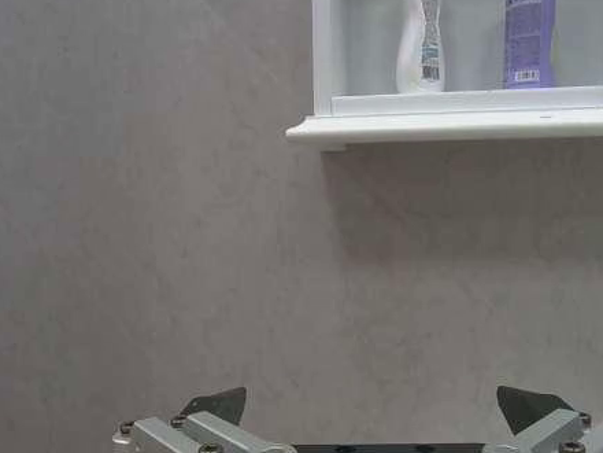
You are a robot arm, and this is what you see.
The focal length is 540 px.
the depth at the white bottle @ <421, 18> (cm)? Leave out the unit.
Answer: 49.9
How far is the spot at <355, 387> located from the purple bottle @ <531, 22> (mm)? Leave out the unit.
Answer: 418
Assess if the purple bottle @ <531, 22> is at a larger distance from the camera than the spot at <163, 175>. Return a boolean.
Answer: false
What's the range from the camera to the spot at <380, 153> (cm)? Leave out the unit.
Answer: 58.8
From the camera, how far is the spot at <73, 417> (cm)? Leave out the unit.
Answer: 71.5
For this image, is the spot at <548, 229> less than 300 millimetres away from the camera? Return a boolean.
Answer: false
